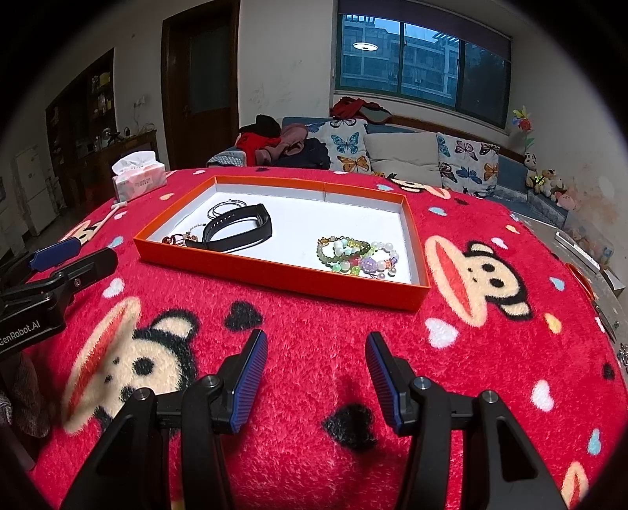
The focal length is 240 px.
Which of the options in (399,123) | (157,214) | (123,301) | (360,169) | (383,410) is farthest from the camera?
(399,123)

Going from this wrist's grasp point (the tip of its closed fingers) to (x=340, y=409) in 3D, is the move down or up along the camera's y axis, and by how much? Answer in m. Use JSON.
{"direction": "down", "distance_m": 0.048}

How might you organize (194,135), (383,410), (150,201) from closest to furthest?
(383,410) → (150,201) → (194,135)

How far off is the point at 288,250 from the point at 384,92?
2.650 m

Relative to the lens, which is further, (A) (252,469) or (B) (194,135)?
(B) (194,135)

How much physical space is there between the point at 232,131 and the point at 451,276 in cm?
222.6

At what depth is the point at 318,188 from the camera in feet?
1.101

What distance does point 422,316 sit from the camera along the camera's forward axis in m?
0.191

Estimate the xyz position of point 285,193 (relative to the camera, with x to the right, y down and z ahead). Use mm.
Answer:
(-43, -117, 347)

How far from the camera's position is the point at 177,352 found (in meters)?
0.149

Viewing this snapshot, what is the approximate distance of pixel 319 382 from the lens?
14.5cm

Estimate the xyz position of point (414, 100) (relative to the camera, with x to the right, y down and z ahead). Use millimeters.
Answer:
(1045, -1796, 1902)

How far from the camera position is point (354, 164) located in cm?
153.6

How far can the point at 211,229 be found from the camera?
0.260 meters

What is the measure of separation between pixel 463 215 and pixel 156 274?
17.86 inches

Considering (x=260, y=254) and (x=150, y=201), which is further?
(x=150, y=201)

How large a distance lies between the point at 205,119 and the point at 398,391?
105.81 inches

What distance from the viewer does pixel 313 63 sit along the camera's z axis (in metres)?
1.408

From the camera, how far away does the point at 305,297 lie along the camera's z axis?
20.5 cm

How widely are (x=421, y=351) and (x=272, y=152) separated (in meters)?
1.502

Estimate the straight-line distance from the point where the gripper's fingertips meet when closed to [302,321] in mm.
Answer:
57

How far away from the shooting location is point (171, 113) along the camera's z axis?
1.712 m

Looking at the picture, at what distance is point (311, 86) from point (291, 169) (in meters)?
1.670

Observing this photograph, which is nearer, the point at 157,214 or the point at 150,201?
the point at 157,214

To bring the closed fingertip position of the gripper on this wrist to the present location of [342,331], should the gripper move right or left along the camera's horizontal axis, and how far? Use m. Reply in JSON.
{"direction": "right", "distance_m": 0.020}

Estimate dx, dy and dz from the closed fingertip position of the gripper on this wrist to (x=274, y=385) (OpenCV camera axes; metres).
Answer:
(-0.027, 0.036, 0.011)

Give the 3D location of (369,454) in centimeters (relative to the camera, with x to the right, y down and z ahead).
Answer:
(3.1, 10.3, 10.5)
